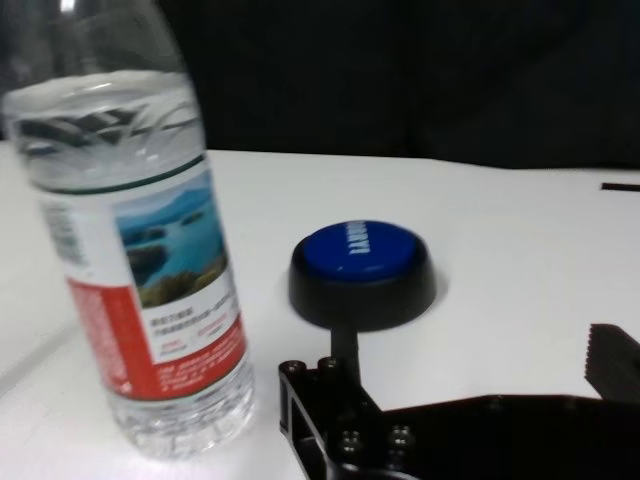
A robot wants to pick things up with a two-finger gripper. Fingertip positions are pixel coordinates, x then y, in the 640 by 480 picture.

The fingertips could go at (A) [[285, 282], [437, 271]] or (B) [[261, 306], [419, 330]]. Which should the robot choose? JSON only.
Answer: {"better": "A", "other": "slips"}

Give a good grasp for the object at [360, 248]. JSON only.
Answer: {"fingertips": [[288, 279], [439, 288]]}

